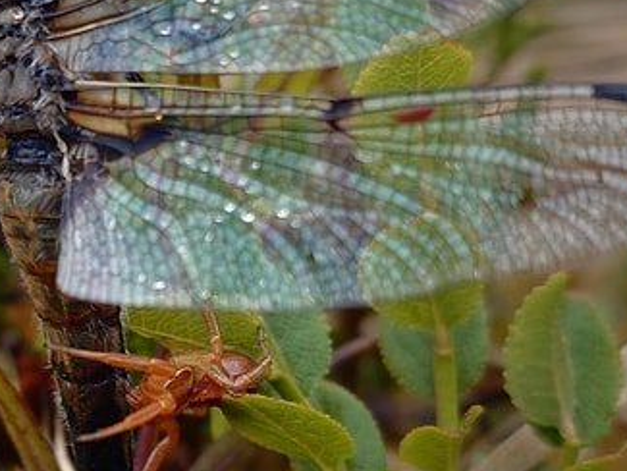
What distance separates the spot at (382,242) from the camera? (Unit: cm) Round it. Looks like 12 centimetres.
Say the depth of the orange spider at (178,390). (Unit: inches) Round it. 5 inches or so.
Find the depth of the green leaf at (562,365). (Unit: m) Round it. It's about 0.13 metres away.
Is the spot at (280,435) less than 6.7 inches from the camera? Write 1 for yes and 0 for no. 1
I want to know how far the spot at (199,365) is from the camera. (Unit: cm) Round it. 13 centimetres.
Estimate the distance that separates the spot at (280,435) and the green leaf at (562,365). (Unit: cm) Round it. It comes to 2 centimetres.
